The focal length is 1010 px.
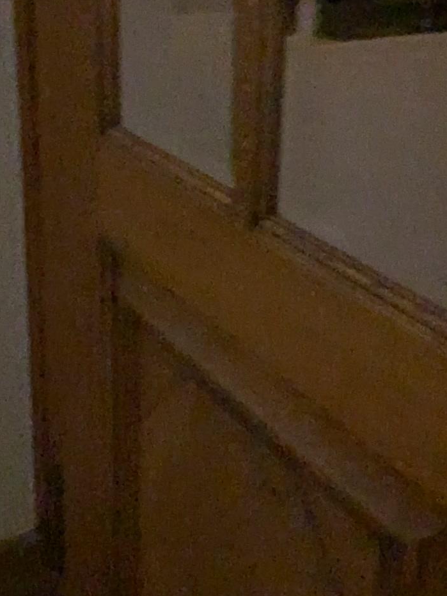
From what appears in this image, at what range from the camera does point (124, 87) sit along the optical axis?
1702 mm

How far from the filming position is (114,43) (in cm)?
140

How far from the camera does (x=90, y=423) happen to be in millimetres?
1593

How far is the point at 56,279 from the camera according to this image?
1.60 metres

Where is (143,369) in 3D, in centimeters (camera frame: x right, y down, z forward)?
(-11, 10, 139)

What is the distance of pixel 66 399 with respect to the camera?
65.2 inches

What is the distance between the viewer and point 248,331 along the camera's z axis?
43.3 inches

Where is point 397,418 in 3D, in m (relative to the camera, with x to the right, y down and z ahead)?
(0.15, 0.11, 0.90)

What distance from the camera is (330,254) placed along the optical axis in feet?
3.23

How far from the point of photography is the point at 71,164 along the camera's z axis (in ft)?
4.79

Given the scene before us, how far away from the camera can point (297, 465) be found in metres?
1.08

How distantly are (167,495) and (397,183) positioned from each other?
1572 mm

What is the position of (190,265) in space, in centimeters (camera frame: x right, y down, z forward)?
(-4, -4, 118)
